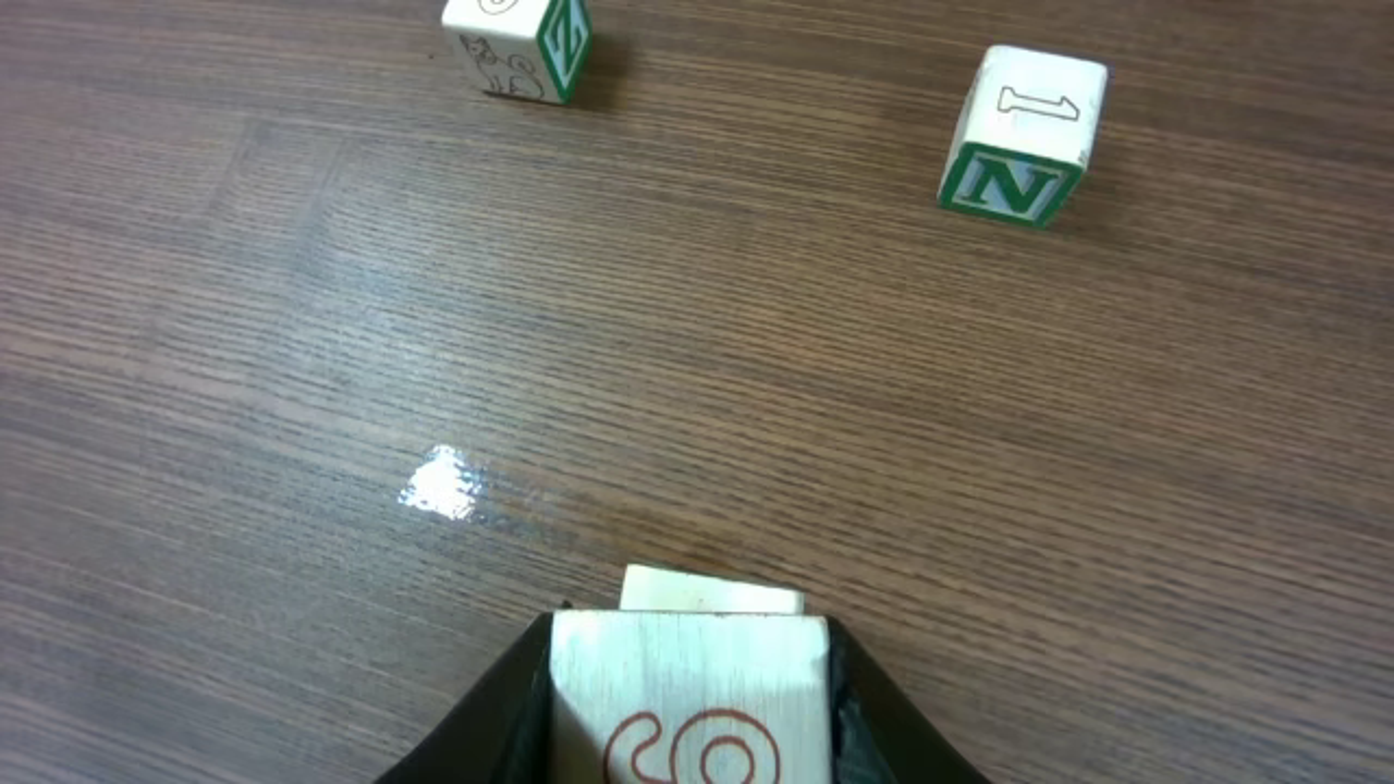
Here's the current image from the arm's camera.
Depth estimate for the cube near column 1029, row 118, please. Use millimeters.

174

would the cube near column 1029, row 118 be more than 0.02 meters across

yes

